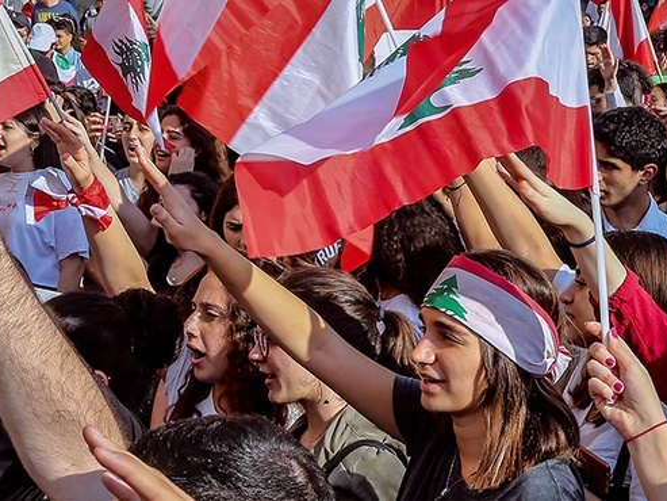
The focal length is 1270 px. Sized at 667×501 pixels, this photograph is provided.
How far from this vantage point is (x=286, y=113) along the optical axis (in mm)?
4352

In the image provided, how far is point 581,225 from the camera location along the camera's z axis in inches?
127

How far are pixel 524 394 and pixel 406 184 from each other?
2.07 feet

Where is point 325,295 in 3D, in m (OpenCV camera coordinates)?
(-0.02, 0.13, 3.70)

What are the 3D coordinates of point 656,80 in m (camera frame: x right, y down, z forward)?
(2.92, -1.53, 11.60)

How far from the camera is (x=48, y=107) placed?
283 inches

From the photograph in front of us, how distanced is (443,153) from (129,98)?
88.3 inches

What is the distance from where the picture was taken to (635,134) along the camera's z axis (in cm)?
590

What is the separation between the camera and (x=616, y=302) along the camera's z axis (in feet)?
10.5

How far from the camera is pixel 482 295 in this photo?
2.98 m

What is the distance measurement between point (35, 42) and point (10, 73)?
7.96 meters

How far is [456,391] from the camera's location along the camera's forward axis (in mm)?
2929

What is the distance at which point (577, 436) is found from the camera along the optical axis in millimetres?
2895

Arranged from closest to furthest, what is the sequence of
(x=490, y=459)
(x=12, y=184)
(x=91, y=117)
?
(x=490, y=459) < (x=12, y=184) < (x=91, y=117)

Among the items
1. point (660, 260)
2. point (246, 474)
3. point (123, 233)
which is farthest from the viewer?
point (123, 233)

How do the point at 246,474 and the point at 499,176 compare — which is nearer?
the point at 246,474

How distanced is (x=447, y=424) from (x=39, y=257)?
11.4 feet

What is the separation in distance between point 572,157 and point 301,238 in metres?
0.69

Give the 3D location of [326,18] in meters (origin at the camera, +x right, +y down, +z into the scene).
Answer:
(-0.02, -0.79, 4.31)

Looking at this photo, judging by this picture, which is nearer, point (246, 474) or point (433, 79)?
point (246, 474)

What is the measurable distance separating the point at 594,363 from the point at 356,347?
121 cm

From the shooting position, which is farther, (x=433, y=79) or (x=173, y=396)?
(x=173, y=396)

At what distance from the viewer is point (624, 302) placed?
10.5 ft
